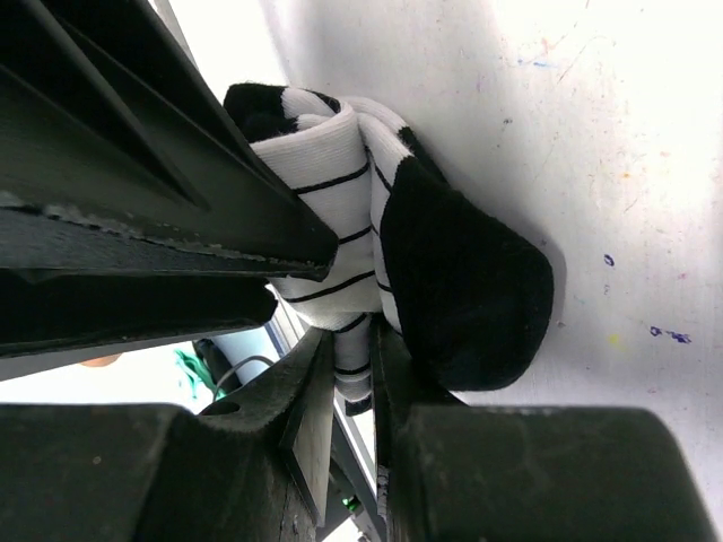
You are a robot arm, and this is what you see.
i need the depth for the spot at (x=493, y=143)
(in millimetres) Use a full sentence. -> The spot at (x=493, y=143) has a depth from the camera of 86 millimetres.
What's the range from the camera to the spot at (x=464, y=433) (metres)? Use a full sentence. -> In camera coordinates, the spot at (x=464, y=433) has a depth of 0.033 metres.
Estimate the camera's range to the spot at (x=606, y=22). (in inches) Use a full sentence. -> In camera coordinates, the spot at (x=606, y=22) has a depth of 2.4 inches.
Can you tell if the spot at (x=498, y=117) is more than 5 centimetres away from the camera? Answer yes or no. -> yes
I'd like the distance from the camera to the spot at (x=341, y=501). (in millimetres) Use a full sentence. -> The z-distance from the camera to the spot at (x=341, y=501) is 327 millimetres.
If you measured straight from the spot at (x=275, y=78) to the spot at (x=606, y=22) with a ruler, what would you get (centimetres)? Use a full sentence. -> A string stretched from the spot at (x=275, y=78) to the spot at (x=606, y=22) would measure 10.6 centimetres.
